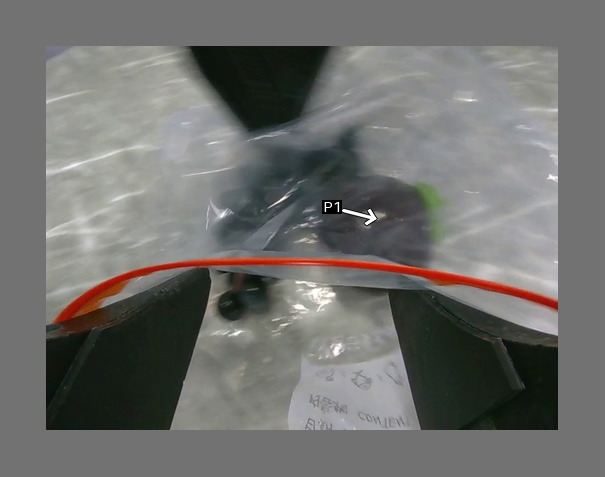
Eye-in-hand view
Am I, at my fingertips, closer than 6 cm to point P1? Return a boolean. false
